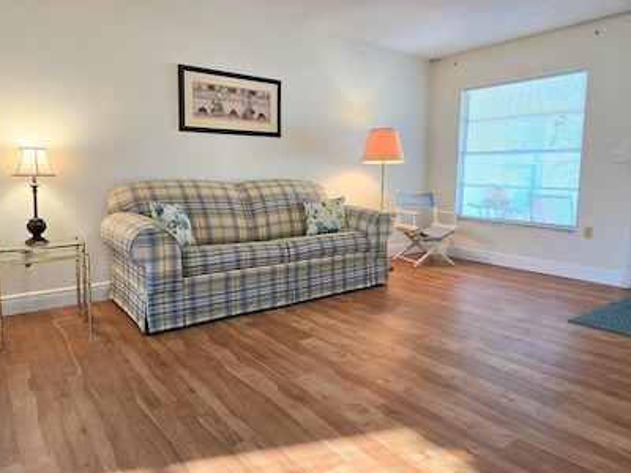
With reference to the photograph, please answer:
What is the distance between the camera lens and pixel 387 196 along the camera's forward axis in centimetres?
515

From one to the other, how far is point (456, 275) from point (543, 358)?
1.92 meters

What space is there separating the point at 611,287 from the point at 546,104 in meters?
1.85

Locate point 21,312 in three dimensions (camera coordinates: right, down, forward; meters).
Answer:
(-2.02, 0.52, 2.87)

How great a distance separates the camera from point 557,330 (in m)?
2.86

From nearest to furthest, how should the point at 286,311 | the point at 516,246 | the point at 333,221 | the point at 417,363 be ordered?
the point at 417,363, the point at 286,311, the point at 333,221, the point at 516,246

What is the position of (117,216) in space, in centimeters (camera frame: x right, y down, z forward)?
(-134, -13, 283)

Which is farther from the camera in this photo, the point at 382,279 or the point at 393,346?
the point at 382,279

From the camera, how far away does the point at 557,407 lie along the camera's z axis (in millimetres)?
1923

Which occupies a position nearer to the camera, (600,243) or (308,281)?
(308,281)

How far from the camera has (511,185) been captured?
476cm

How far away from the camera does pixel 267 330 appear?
271 cm

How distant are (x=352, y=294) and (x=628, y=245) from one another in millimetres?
2512

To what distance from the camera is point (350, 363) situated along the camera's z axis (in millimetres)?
2278

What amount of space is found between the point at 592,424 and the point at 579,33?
374 centimetres

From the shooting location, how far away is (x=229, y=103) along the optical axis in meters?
3.64

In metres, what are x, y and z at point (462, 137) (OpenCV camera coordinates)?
(1.71, -1.16, 5.13)

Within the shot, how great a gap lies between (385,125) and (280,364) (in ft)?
11.4

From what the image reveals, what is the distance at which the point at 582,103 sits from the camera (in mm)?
4178

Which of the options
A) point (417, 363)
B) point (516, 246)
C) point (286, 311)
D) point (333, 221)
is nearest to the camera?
point (417, 363)

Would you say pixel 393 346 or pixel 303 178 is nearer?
pixel 393 346

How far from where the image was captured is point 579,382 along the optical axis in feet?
7.08

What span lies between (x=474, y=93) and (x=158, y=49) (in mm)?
3532
